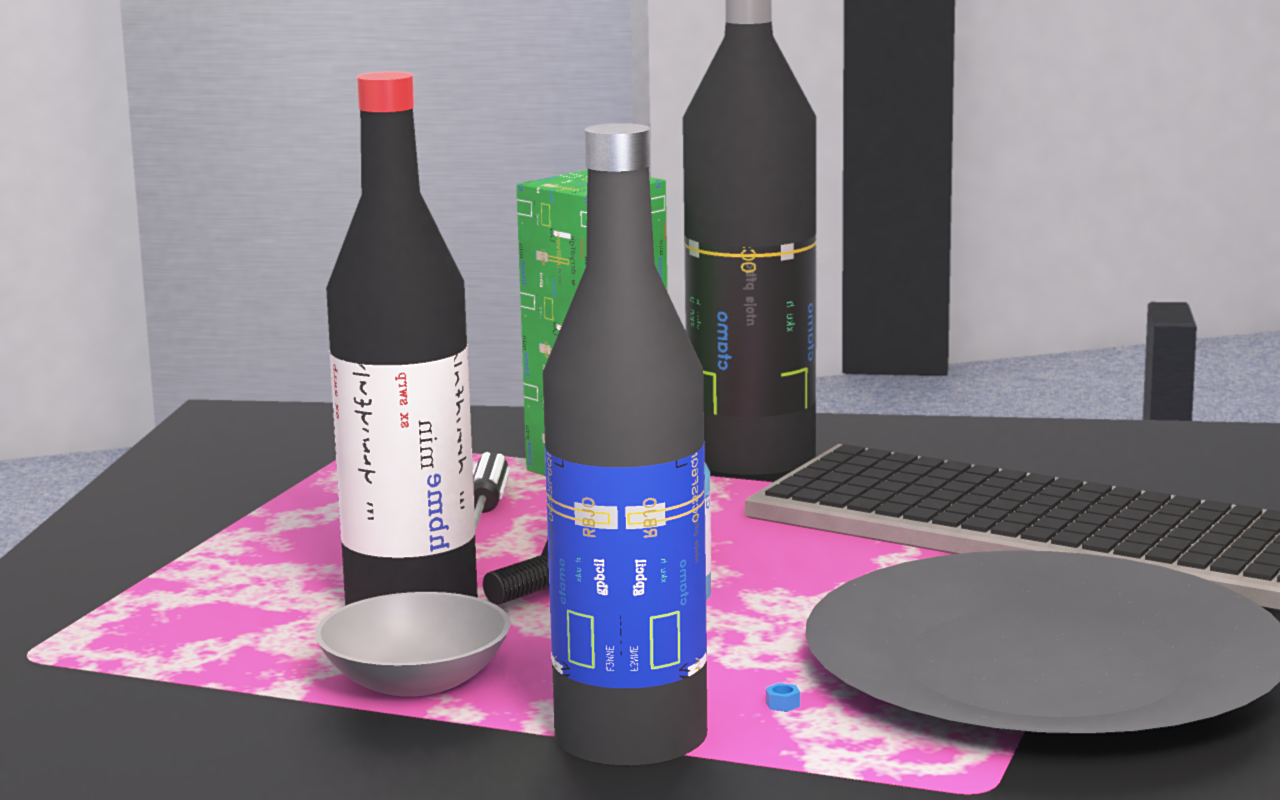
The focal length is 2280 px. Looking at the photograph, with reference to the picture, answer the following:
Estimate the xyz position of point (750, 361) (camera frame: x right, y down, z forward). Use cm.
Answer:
(7.3, -2.5, 149.9)

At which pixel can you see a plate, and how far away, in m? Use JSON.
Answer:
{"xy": [1047, 641], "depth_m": 1.222}

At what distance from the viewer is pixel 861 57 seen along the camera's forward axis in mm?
4364

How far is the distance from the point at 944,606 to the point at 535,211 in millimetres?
395

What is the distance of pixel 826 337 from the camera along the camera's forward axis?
177.72 inches

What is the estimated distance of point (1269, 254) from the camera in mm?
4754

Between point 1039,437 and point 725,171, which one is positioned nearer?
point 725,171

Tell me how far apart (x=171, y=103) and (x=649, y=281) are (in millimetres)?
2302

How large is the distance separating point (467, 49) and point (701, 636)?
2146mm

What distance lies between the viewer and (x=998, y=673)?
1.182 m

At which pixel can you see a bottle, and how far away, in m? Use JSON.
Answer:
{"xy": [752, 250], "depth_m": 1.479}

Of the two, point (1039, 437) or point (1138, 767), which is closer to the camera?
point (1138, 767)

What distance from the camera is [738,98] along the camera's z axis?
57.53 inches

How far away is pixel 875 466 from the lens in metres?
1.476

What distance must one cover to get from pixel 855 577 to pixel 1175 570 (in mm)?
182

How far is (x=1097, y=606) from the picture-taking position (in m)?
1.262

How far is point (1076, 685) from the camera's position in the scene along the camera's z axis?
3.822 feet

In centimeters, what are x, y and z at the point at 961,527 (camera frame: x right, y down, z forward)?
(19.3, 7.6, 136.7)

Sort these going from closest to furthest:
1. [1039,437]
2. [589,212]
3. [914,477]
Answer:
[589,212], [914,477], [1039,437]
